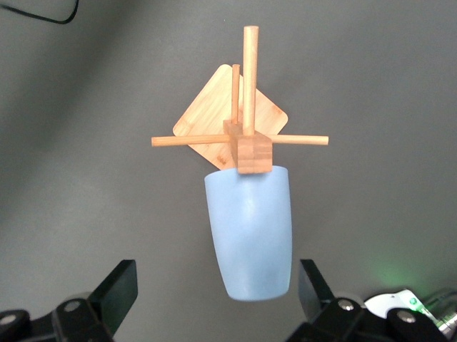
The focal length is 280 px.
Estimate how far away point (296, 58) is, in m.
0.512
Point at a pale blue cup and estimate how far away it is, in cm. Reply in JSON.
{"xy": [248, 204], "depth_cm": 22.0}
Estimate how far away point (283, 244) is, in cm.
23.0
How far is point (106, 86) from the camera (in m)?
0.502
